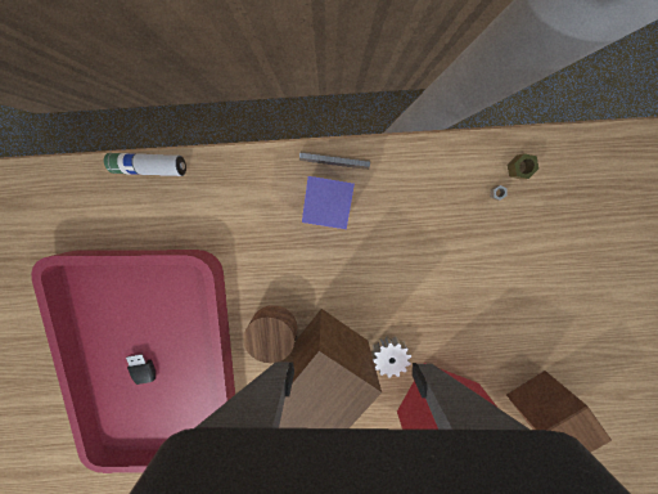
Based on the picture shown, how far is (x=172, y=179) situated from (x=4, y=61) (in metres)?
0.955

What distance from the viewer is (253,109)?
1054mm

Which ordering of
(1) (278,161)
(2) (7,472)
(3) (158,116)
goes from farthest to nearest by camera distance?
(3) (158,116) → (2) (7,472) → (1) (278,161)

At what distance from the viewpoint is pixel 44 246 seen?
20.7cm

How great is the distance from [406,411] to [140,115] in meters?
1.357

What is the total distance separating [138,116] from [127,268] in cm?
118.3

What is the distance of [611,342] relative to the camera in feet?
0.747

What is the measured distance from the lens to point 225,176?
196 millimetres

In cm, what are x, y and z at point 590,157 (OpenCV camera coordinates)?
(19.6, -6.7, 19.4)

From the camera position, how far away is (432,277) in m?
0.214

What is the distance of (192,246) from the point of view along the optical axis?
20.7cm

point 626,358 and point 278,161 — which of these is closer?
point 278,161

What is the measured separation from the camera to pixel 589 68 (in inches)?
40.47

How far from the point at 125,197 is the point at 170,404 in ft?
0.606

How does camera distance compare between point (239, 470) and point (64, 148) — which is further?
point (64, 148)

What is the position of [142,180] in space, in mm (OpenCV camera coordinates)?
(-141, -50, 196)

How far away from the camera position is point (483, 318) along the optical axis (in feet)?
0.728
